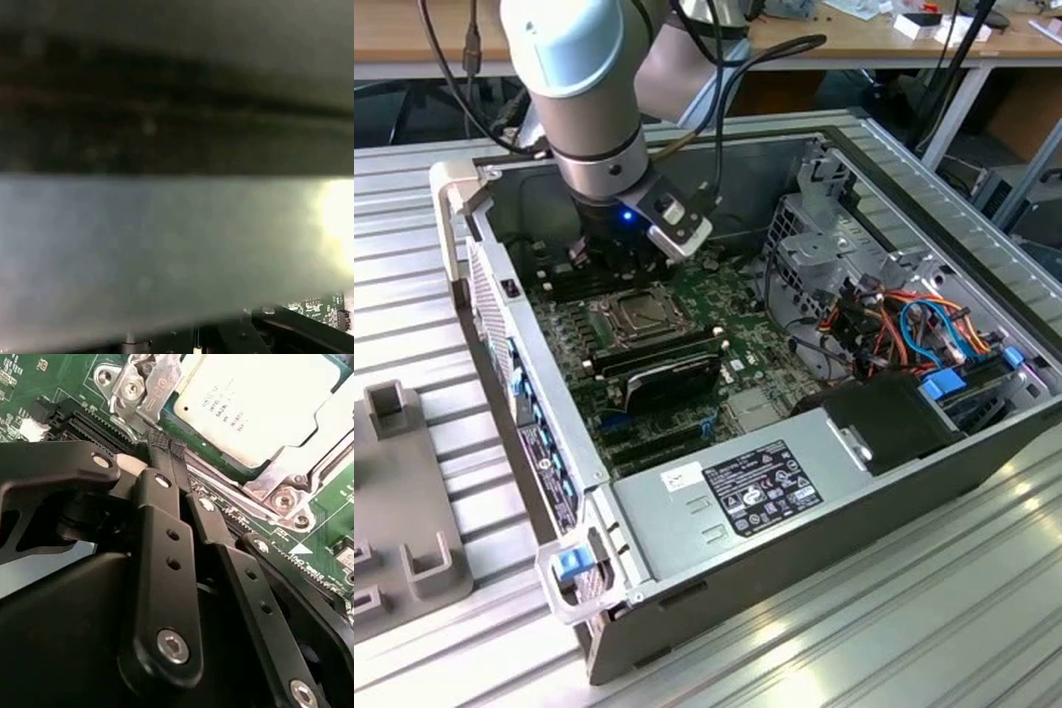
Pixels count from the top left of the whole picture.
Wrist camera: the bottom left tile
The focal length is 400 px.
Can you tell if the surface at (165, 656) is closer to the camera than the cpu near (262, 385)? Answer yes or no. Yes
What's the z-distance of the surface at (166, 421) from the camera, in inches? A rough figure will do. Its depth is about 6in.
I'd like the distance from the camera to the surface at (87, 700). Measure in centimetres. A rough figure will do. The surface at (87, 700) sits about 6cm away.
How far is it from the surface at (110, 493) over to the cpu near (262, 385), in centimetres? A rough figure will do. approx 6cm
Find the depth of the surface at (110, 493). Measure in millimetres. It's 115mm away.
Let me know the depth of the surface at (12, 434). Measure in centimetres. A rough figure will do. It's roughly 18cm from the lens.
